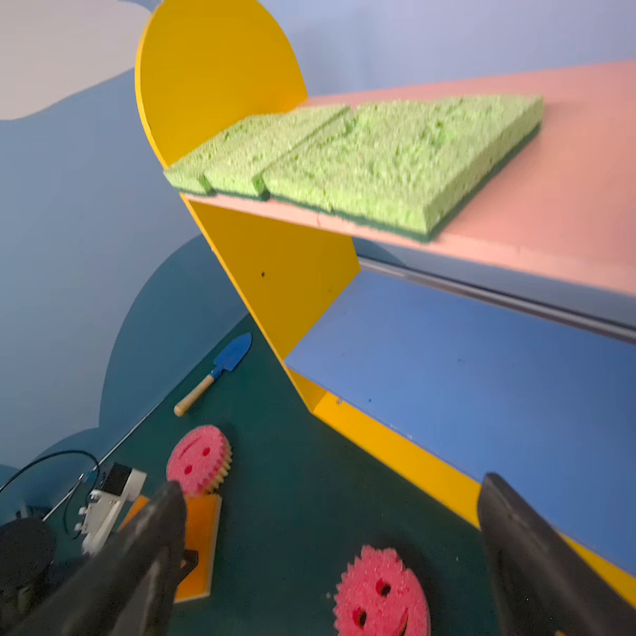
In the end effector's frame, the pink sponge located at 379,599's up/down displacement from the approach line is 36.0 cm down.
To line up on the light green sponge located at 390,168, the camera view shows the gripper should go up.
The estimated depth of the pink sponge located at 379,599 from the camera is 38.1 cm.
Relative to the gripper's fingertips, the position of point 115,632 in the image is lower.
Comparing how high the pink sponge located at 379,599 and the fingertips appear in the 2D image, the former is lower.
